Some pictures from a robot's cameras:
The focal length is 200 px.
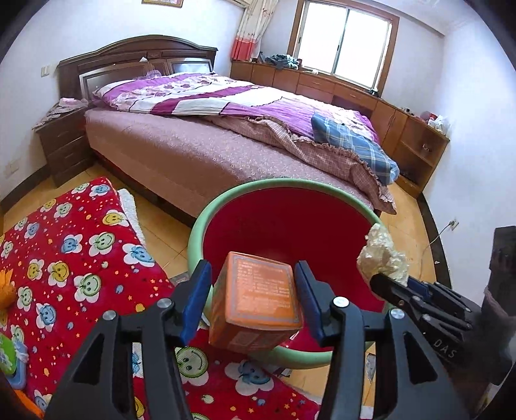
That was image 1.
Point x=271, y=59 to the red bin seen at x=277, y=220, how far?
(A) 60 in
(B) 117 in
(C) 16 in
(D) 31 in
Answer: B
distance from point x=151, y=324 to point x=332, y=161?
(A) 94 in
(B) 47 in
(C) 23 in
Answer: C
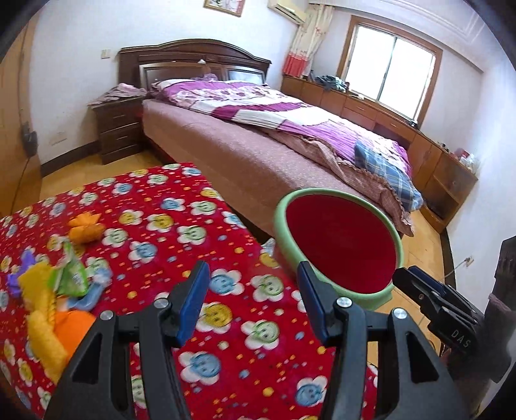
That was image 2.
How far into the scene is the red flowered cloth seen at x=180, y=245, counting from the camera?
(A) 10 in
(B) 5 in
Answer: A
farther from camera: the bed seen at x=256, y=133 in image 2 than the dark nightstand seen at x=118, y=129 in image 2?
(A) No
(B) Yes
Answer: A
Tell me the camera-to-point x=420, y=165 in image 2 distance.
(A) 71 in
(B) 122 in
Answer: A
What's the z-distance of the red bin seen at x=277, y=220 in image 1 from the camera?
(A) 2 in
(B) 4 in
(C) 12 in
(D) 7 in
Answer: C
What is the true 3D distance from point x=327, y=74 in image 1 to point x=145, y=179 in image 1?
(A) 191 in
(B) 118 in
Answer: B
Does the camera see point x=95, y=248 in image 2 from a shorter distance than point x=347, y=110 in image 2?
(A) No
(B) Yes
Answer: B
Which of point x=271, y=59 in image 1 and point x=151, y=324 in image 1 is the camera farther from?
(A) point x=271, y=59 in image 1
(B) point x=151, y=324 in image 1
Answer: A
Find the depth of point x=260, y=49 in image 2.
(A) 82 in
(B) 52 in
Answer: A
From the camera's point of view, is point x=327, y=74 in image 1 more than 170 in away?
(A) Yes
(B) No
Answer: B
